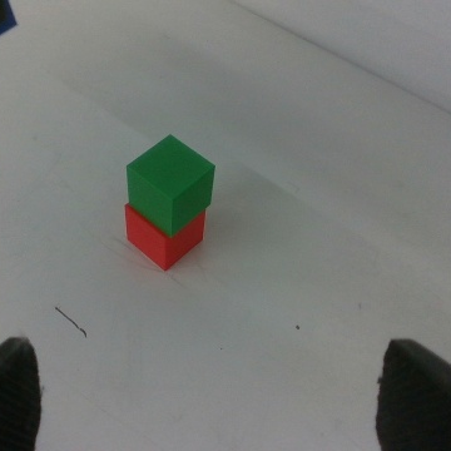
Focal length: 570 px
If you want to line up with the red cube located at (160, 241), is it a left or a right move? left
By how much, and which way, is the green cube located at (171, 184) off to the side of the gripper? Use cm. left 1.6 centimeters
How far ahead, along the approach direction, is the red cube located at (160, 241) from the gripper fingers? Use cm. 34.0 centimeters
From the fingertips, how far forward (along the gripper axis) is the green cube located at (171, 184)? Use cm. 31.2 centimeters
